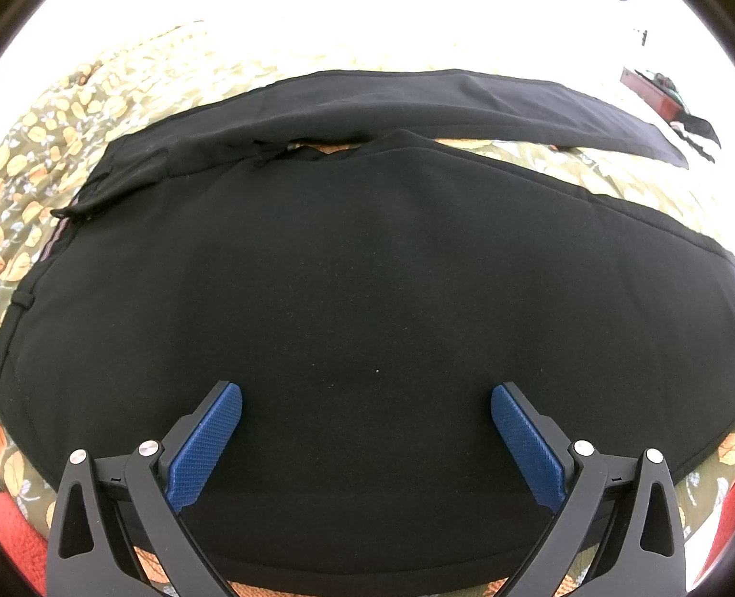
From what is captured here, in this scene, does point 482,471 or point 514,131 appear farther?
point 514,131

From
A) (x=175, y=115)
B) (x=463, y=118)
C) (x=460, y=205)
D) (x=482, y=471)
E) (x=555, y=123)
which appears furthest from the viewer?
(x=175, y=115)

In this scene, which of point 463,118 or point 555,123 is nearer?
point 463,118

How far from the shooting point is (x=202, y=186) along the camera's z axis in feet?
0.487

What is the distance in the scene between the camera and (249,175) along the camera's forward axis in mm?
147

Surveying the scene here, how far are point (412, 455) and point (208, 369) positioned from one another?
0.250ft

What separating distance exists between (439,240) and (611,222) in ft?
0.394

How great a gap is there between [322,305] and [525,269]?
0.083 meters

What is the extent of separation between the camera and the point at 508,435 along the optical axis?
0.078 meters

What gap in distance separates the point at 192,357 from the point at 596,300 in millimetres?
168

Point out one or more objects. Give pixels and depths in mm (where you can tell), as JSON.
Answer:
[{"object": "waistband", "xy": [58, 237]}, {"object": "pants", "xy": [369, 281], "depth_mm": 110}]

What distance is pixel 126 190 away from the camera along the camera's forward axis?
153 millimetres

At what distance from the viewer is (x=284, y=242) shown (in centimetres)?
12.0

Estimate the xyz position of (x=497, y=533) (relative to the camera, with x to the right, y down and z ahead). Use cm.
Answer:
(4.2, 7.6, 6.6)

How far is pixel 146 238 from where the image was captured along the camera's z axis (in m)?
0.129

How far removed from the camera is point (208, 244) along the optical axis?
0.122 m

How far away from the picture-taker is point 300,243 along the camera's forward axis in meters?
0.119

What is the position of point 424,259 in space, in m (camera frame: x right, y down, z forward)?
(0.022, -0.015, 0.114)
